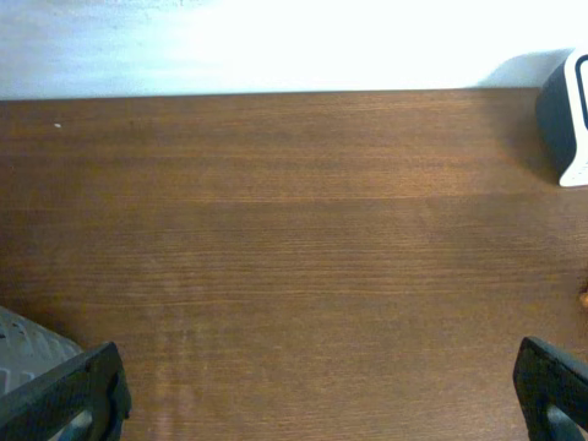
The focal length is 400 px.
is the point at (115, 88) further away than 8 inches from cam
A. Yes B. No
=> A
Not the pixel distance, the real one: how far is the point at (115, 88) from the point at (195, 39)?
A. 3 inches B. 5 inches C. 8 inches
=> B
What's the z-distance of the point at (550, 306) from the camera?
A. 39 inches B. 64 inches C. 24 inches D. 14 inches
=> D
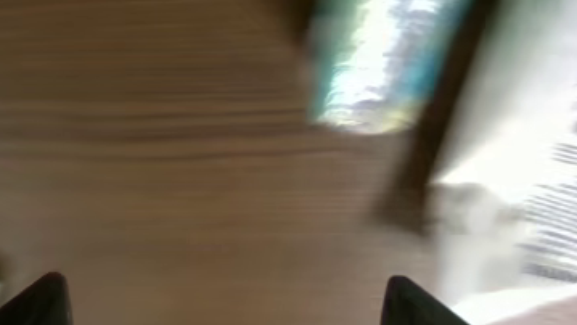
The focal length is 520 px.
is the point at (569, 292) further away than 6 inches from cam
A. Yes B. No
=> A
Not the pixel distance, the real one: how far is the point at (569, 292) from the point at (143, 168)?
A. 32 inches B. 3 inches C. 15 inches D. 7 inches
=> D
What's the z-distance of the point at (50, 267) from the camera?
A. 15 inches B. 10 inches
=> B
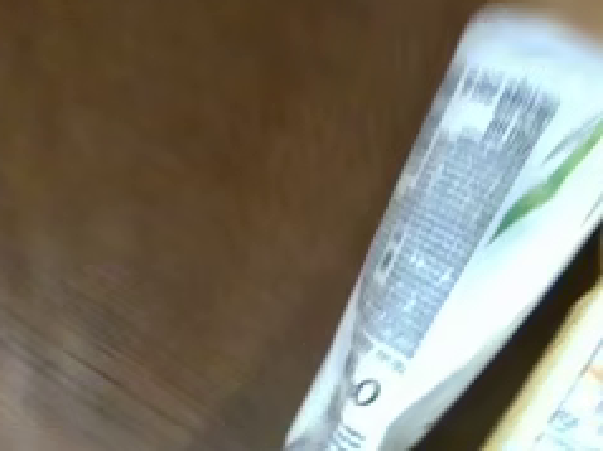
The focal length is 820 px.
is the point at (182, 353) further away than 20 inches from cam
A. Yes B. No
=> B
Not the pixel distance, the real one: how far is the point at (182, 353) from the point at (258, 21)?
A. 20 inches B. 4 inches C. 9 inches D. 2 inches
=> B
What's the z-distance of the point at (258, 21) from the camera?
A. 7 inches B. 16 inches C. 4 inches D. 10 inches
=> D
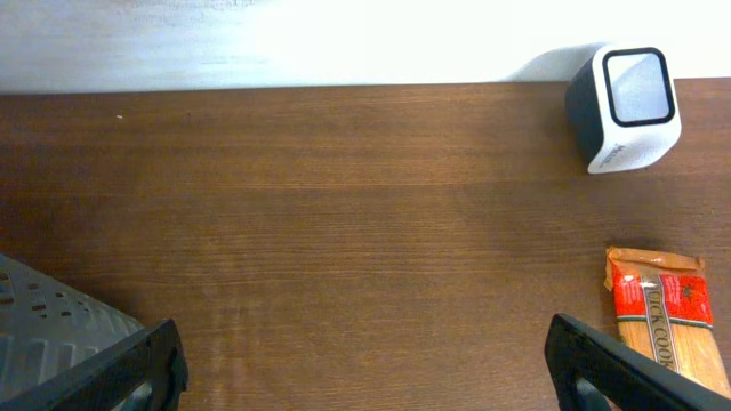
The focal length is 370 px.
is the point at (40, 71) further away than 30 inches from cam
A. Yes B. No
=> B
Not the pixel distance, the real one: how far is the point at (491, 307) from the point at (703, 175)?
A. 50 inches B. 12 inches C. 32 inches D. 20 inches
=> B
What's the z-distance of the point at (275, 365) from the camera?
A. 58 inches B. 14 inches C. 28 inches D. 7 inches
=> B
